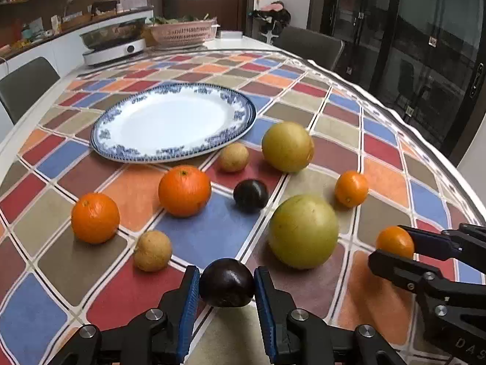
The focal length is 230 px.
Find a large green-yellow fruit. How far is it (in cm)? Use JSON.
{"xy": [303, 225], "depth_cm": 12.8}
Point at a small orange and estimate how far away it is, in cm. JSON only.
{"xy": [95, 213], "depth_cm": 14.1}
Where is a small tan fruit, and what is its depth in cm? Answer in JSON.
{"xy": [152, 253], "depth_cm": 13.4}
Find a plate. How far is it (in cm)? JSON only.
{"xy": [170, 122], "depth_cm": 26.6}
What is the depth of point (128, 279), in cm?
14.2
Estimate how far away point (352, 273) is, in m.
0.148
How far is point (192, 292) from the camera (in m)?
0.099
